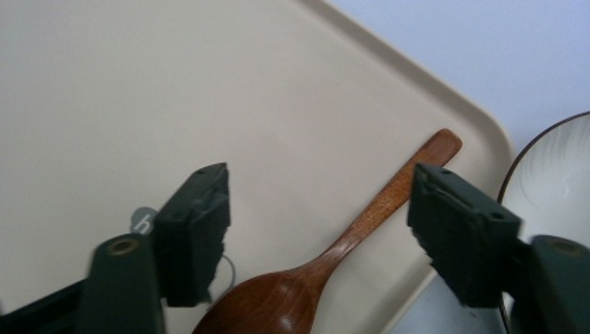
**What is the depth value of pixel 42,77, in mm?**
208 millimeters.

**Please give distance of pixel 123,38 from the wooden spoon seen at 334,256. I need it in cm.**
21.3 centimeters.

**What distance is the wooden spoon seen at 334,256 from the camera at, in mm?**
147 millimeters.

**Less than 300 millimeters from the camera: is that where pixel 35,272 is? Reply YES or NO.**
YES.

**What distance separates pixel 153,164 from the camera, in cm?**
17.8 centimeters.

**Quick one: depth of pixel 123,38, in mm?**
220 millimeters.

